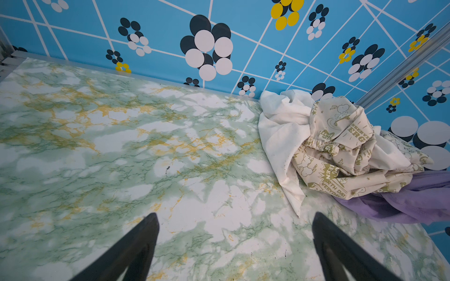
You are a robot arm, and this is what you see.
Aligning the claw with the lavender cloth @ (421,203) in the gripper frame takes 38.1 cm right and 18.1 cm down.
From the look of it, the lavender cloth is 31.9 cm from the camera.
